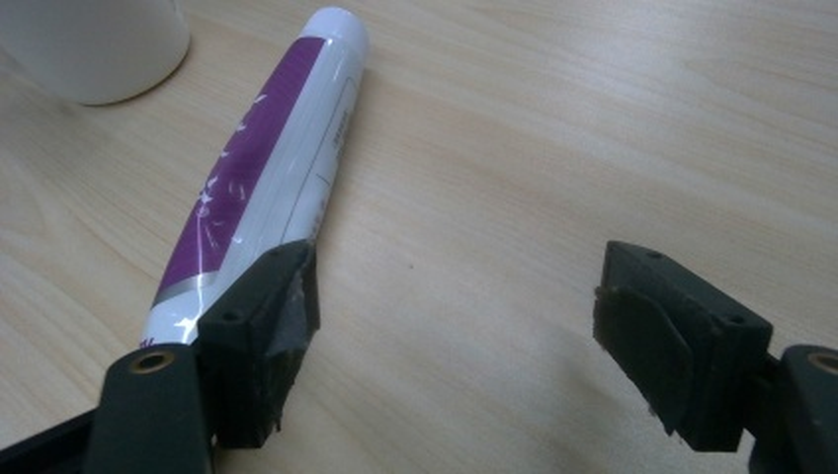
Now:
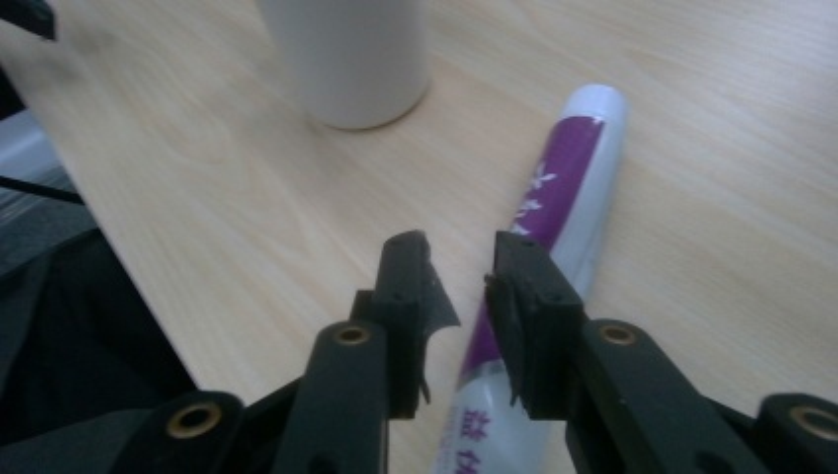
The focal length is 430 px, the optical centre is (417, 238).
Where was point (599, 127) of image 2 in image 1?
[321, 44]
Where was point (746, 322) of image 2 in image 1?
[484, 209]
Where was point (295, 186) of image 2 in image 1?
[41, 171]
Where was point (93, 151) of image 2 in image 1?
out of view
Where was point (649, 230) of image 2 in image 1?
[399, 142]
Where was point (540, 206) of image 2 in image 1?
[245, 127]
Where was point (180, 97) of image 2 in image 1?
out of view
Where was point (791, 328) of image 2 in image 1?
[524, 205]
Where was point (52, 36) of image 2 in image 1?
out of view
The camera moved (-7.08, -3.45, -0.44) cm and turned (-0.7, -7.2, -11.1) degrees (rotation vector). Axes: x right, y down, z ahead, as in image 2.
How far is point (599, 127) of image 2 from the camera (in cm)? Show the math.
Same point in image 1: (321, 44)
Lens distortion: small
Corrected for the turn = (321, 44) rotated by (0.7, 7.2, 11.1) degrees = (415, 31)
Shift in x = 415 − 599 = -184 px
Pixels from centre = 415 − 417 = -2 px
Depth = (focal length × move right − pixels from centre × move ahead) ÷ shift = (430 × (-7.08) − (-2) × (-0.44)) ÷ (-184) = (-3044.4 − 0.88) ÷ (-184) = -3045.28 ÷ (-184) = 16.6 cm
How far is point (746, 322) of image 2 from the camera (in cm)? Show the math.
Same point in image 1: (484, 209)
Lens distortion: small
Corrected for the turn = (484, 209) rotated by (0.7, 7.2, 11.1) degrees = (546, 222)
Shift in x = 546 − 746 = -200 px
Pixels from centre = 546 − 417 = 129 px
Depth = (focal length × move right − pixels from centre × move ahead) ÷ shift = (430 × (-7.08) − 129 × (-0.44)) ÷ (-200) = (-3044.4 − (-56.76)) ÷ (-200) = -2987.64 ÷ (-200) = 14.9 cm
